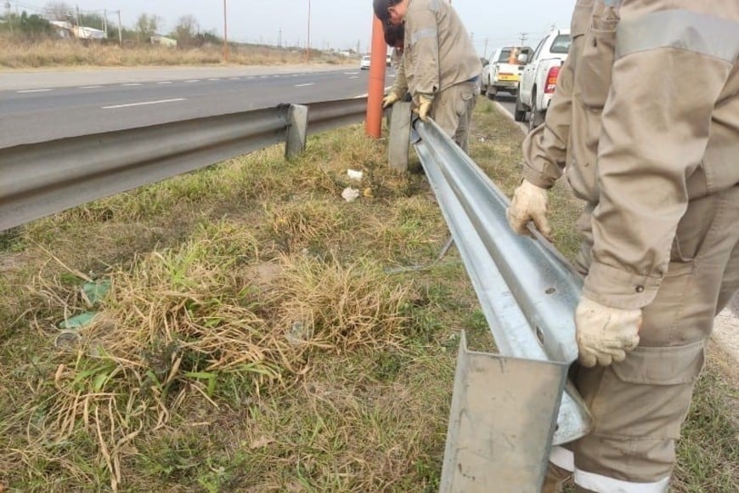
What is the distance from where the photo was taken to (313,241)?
3.50 metres

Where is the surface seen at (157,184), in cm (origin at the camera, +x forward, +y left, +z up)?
(422, 173, 51)

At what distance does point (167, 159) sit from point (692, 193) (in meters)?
3.27

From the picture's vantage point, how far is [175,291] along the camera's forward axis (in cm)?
231

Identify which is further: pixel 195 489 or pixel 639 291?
pixel 195 489

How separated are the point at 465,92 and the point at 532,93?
238 inches

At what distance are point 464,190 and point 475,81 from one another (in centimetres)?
286

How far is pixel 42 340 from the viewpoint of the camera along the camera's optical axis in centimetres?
226

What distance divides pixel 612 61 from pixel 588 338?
0.76m

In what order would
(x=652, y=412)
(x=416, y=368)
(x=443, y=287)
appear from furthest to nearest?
(x=443, y=287)
(x=416, y=368)
(x=652, y=412)

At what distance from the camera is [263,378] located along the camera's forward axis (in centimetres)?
211

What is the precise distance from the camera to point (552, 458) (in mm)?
1620

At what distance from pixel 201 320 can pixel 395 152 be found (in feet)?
11.0

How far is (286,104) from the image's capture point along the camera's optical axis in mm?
5125

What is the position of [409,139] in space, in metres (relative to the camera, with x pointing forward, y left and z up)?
(5.21, -0.41, 1.08)

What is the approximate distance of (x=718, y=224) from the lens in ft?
4.17

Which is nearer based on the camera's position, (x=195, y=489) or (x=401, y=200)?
(x=195, y=489)

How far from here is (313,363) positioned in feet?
7.44

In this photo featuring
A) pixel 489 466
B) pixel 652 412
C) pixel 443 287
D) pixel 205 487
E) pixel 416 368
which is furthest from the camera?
pixel 443 287

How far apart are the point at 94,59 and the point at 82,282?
27416mm

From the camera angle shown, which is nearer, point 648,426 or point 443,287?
point 648,426

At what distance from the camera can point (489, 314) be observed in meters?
1.66

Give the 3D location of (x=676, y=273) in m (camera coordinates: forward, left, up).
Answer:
(1.31, -0.78, -0.07)
